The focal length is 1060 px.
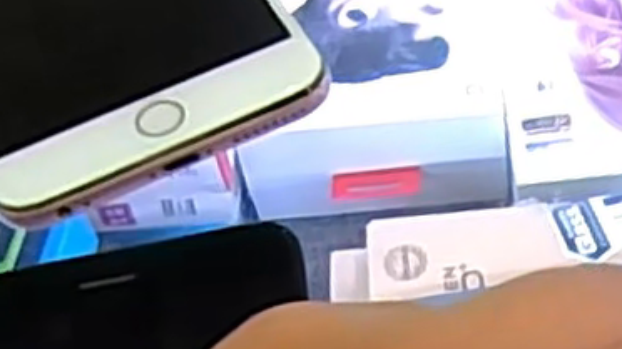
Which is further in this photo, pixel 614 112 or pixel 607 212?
pixel 614 112

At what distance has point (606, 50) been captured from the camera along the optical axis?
54.8 centimetres

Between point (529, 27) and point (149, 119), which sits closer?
point (149, 119)

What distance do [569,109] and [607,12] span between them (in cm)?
7.6

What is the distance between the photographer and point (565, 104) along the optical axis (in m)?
0.528

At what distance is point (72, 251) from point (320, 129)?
0.442 ft

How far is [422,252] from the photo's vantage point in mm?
455

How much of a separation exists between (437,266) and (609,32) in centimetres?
18.9

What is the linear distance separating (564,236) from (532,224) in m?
0.016

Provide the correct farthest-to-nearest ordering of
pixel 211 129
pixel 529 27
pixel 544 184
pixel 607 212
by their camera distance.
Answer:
pixel 529 27
pixel 544 184
pixel 607 212
pixel 211 129

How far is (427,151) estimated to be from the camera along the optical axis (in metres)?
0.538

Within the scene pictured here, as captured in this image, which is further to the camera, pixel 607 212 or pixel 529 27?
pixel 529 27

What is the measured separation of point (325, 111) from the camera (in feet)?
1.770

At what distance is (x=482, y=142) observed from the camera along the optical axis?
530mm

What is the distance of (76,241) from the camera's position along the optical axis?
0.497 meters

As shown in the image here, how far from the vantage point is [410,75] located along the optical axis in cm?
54.1

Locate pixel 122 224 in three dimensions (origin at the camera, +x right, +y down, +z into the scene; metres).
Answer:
(-0.093, 0.025, 0.538)

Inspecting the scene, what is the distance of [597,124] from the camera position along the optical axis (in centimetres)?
51.7

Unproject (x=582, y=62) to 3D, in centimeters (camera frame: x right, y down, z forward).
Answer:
(14.3, -5.9, 54.6)

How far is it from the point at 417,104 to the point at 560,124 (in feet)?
0.240

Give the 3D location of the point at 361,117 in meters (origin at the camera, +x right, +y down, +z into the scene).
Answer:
(0.026, -0.029, 0.537)

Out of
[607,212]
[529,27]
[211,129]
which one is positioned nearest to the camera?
[211,129]
